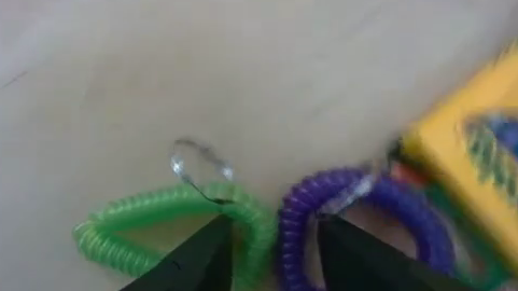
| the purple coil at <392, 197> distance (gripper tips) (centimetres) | 4 |
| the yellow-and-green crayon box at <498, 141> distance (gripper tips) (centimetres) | 7 |
